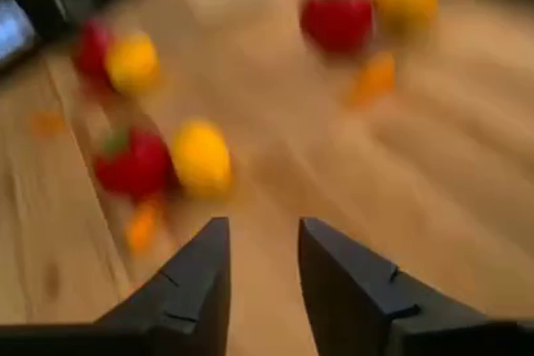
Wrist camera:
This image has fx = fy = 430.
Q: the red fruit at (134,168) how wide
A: around 6.0 cm
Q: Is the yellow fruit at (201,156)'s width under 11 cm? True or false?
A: true
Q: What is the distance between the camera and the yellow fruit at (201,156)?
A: around 33.1 cm
